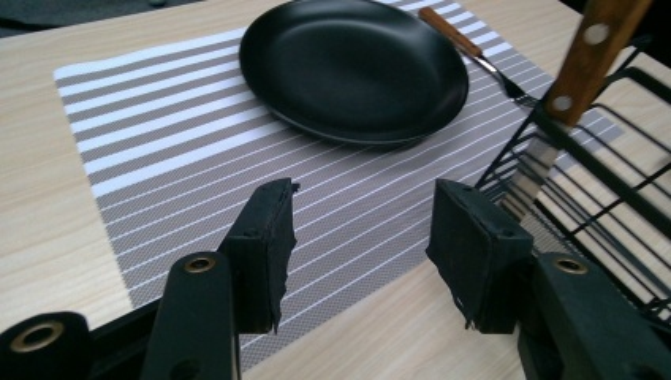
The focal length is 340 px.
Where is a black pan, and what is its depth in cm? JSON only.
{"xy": [353, 70], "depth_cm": 33.6}
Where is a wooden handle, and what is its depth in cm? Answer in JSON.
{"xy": [611, 18], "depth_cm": 10.8}
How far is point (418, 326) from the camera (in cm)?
21.4
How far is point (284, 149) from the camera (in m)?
0.279
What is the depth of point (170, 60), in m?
0.324
